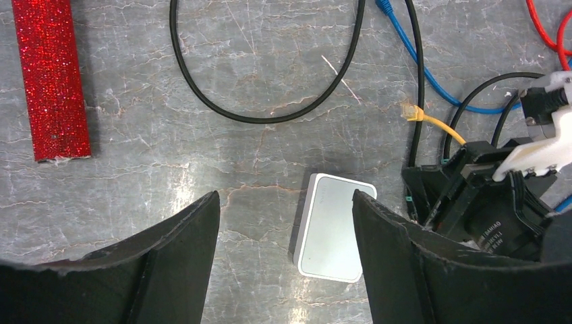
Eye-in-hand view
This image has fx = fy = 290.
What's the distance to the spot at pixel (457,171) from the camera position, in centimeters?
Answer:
23.1 cm
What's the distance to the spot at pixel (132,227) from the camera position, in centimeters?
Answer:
27.8 cm
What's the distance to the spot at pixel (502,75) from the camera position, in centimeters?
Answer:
37.5 cm
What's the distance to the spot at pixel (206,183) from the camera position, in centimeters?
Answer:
29.4 cm
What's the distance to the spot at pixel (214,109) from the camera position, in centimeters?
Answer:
29.6 cm
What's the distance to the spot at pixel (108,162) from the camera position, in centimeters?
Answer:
27.6 cm
